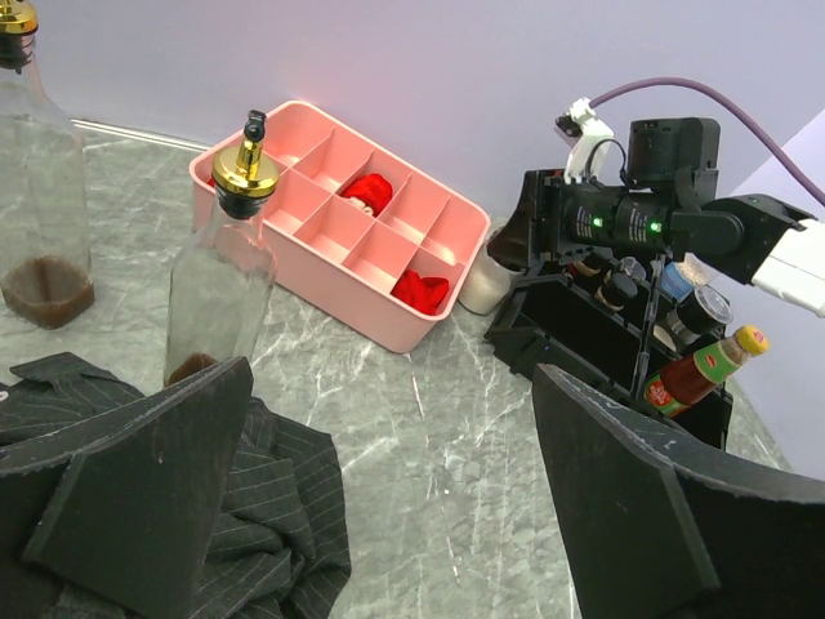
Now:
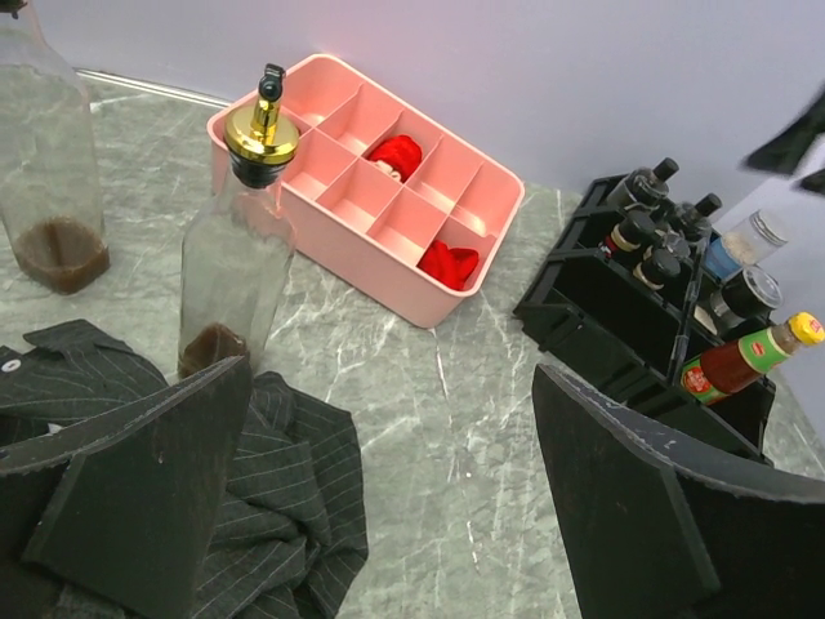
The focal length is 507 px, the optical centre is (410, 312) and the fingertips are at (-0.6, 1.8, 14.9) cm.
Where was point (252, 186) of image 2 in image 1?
[236, 217]
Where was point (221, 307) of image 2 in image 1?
[204, 336]
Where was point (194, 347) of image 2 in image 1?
[179, 373]
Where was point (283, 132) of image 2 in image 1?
[264, 169]
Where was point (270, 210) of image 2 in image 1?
[252, 242]
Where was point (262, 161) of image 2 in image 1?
[246, 195]
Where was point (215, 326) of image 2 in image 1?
[199, 355]
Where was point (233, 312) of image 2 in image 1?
[217, 341]
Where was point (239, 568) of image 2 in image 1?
[226, 578]
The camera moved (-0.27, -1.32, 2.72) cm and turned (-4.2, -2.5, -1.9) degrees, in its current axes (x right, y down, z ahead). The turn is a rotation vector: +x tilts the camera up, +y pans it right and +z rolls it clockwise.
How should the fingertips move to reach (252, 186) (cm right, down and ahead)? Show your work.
In image 1: (236, 217)
Lens distortion: small
Corrected for the turn = (236, 217) rotated by (4.2, 2.5, 1.9) degrees = (262, 174)
Parallax in y = 174 - 186 = -12 px
Pixels from centre = 174 - 312 = -138 px
Depth = (focal length × move down - pixels from centre × move ahead) / parallax = (507 × (-1.32) - (-138) × 2.72) / (-12) = (-669.24 - (-375.36)) / (-12) = -293.88 / (-12) = 24.5 cm
Right of the camera = (x - centre x) × depth / focal length = (252 - 410) × 24.5 / 507 = -7.6 cm
Down from the camera = (y - centre y) × depth / focal length = (186 - 312) × 24.5 / 507 = -6.1 cm
From the fingertips = (right, down, depth) - fingertips = (-7.6, -6.1, 24.5) - (-0.6, 1.8, 14.9) = (-7.0, -7.9, 9.6) cm
Between the fingers? no
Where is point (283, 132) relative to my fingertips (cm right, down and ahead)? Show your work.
In image 1: (264, 169)
Lens distortion: small
Corrected for the turn = (264, 169) rotated by (4.2, 2.5, 1.9) degrees = (290, 125)
Parallax in x = 290 - 283 = 7 px, too small to triangulate
Depth by eye ≈ 23.9 cm
Right of the camera ≈ -6.1 cm
Down from the camera ≈ -8.6 cm
From the fingertips = (right, down, depth) - fingertips = (-6.1, -8.6, 23.9) - (-0.6, 1.8, 14.9) = (-5.5, -10.4, 9.0) cm
Between the fingers? no
